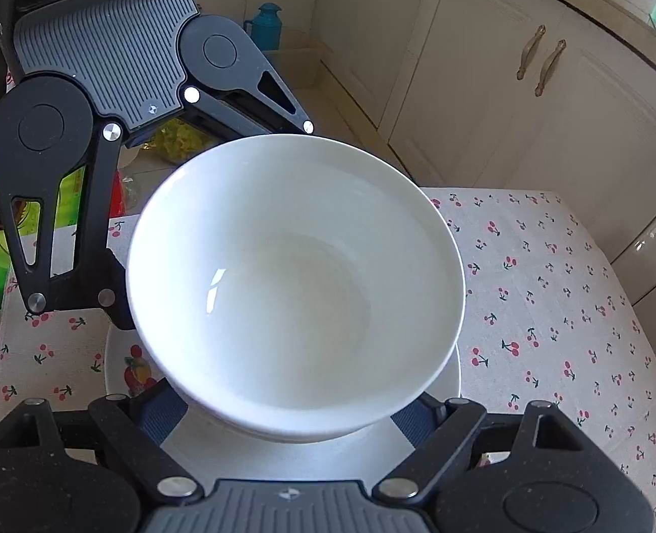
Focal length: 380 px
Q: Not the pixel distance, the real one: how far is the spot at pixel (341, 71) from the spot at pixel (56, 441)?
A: 154.0 centimetres
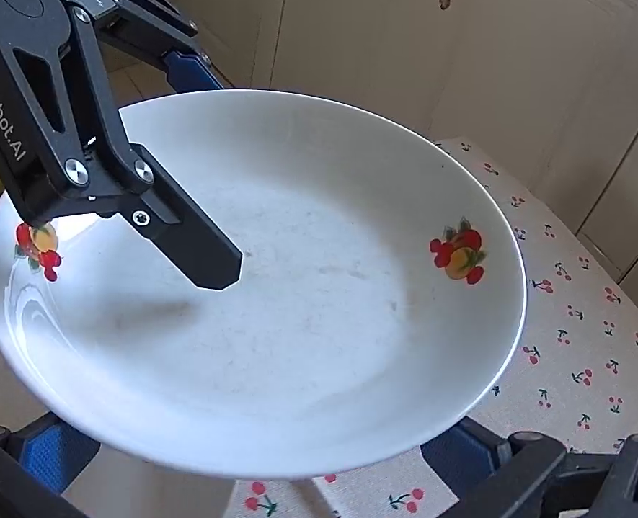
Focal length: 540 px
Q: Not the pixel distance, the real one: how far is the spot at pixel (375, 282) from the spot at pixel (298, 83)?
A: 97.8 centimetres
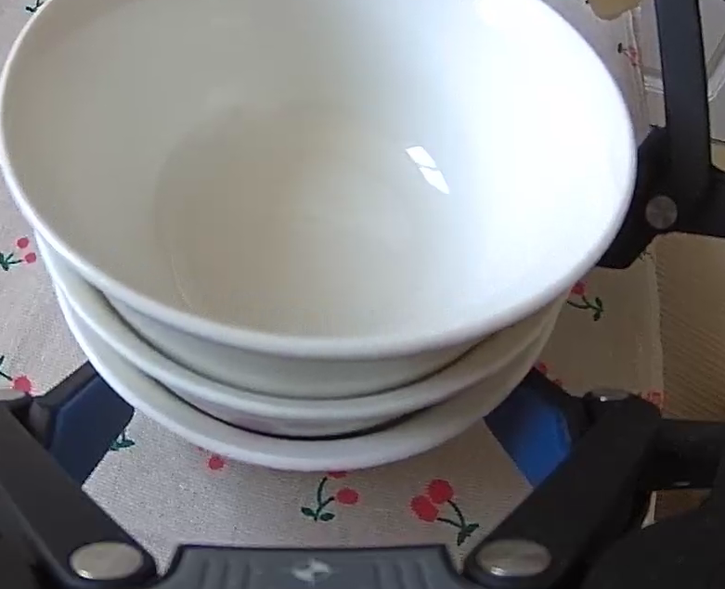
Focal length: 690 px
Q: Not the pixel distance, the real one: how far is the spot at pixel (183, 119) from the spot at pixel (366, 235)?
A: 4.7 centimetres
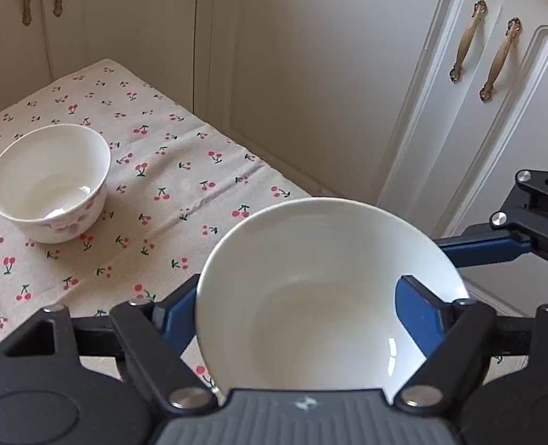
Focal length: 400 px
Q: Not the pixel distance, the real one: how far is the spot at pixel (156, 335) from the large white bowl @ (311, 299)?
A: 9.8 centimetres
